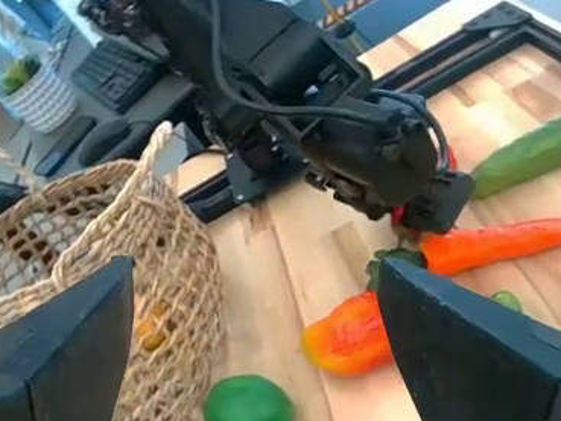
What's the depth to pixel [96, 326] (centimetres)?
7.6 cm
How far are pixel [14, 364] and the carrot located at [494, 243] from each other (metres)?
0.469 m
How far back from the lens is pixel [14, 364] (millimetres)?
58 mm
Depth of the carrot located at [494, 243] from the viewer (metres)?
0.471 m
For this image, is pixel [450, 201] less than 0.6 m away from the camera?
yes
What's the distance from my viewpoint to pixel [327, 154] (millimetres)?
399 mm
